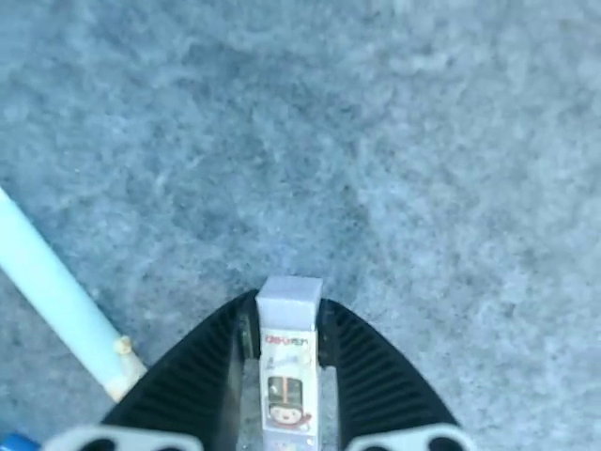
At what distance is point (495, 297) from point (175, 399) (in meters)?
0.09

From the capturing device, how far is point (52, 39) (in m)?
0.10

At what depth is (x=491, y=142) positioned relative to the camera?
0.11 metres

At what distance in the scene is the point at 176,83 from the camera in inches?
4.05

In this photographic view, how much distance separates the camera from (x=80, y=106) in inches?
4.12

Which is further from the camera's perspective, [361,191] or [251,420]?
[251,420]

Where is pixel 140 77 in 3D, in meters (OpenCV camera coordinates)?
(-0.041, -0.036, 0.102)

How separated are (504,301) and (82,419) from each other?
13.6 centimetres

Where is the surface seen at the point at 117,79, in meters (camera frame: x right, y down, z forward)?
(-0.047, -0.035, 0.103)

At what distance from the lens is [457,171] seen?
0.360 ft

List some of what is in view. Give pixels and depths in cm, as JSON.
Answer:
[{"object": "pale blue pen", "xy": [56, 301], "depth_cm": 11.2}, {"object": "small white eraser", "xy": [286, 367], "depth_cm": 11.4}]

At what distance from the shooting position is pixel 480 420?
0.14 meters

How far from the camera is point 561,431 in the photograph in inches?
5.37

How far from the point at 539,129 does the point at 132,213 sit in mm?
107

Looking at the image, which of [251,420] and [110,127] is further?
[251,420]

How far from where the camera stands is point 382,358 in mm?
98

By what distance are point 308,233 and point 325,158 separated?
2.1 centimetres
